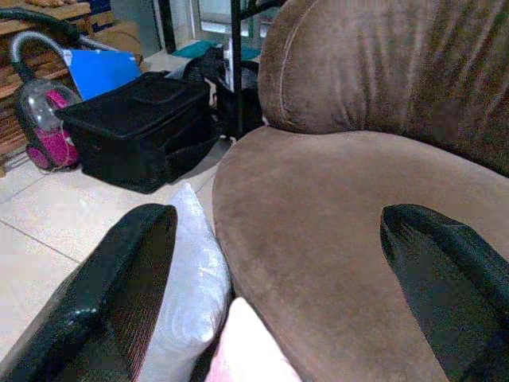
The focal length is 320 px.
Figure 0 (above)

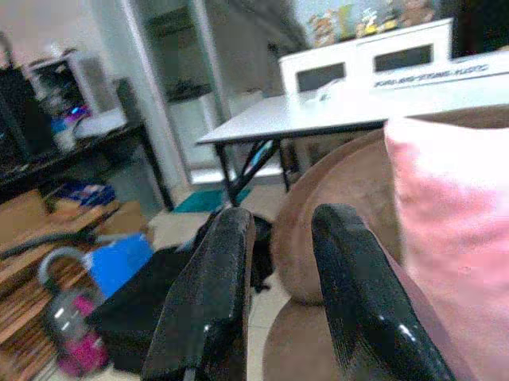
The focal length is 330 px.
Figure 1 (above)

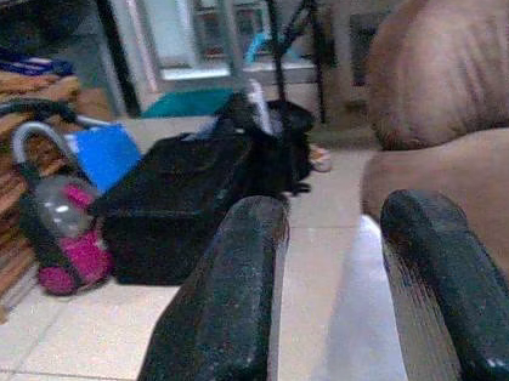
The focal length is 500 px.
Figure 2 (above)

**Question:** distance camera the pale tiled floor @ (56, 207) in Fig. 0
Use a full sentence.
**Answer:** The distance between the lens and the pale tiled floor @ (56, 207) in Fig. 0 is 42.3 in.

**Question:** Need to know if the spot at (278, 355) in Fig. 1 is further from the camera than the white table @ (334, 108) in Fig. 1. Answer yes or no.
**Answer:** No.

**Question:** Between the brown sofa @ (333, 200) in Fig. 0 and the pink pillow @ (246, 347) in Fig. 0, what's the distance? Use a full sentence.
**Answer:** In the real scene, the brown sofa @ (333, 200) in Fig. 0 and the pink pillow @ (246, 347) in Fig. 0 are separated by 9.7 in, point to point.

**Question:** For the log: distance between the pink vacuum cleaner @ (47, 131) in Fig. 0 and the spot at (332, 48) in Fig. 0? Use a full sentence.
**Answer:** A straight line from the pink vacuum cleaner @ (47, 131) in Fig. 0 to the spot at (332, 48) in Fig. 0 would be 38.9 in long.

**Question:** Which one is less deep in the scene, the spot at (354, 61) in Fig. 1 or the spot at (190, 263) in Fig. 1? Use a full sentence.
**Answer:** Of the spot at (354, 61) in Fig. 1 and the spot at (190, 263) in Fig. 1, the camera is closer to the spot at (190, 263) in Fig. 1.

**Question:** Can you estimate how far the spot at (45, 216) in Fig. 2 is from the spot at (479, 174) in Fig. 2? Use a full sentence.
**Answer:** The real-world distance between the spot at (479, 174) in Fig. 2 and the spot at (45, 216) in Fig. 2 is approximately 40.8 in.

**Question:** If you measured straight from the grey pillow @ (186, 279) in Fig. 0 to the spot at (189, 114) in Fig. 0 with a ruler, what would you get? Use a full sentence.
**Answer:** In the real scene, the grey pillow @ (186, 279) in Fig. 0 and the spot at (189, 114) in Fig. 0 are separated by 31.1 in, point to point.

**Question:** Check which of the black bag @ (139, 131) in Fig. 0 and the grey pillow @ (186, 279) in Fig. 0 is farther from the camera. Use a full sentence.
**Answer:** Out of the black bag @ (139, 131) in Fig. 0 and the grey pillow @ (186, 279) in Fig. 0, the one further from the camera is the black bag.

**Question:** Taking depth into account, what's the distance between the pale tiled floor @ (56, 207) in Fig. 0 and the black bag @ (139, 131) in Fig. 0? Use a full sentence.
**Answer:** Measured point to point, the pale tiled floor @ (56, 207) in Fig. 0 and the black bag @ (139, 131) in Fig. 0 are 16.0 in apart.

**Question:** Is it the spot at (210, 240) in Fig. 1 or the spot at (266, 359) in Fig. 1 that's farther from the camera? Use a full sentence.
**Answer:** Of the spot at (210, 240) in Fig. 1 and the spot at (266, 359) in Fig. 1, the more remote from the camera is the spot at (266, 359) in Fig. 1.

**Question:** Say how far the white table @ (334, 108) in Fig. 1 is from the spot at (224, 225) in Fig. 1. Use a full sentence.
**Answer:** The straight-line distance between the white table @ (334, 108) in Fig. 1 and the spot at (224, 225) in Fig. 1 is 40.6 in.

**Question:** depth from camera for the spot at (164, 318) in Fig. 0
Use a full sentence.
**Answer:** In camera coordinates, the spot at (164, 318) in Fig. 0 has a depth of 17.4 in.

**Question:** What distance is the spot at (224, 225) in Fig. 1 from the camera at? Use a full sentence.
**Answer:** The camera is separated from the spot at (224, 225) in Fig. 1 by 3.3 in.

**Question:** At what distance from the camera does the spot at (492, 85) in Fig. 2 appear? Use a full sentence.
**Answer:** The camera is separated from the spot at (492, 85) in Fig. 2 by 39.7 in.

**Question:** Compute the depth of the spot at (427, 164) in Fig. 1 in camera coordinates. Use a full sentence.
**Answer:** Relative to the camera, the spot at (427, 164) in Fig. 1 sits at a depth of 10.5 in.

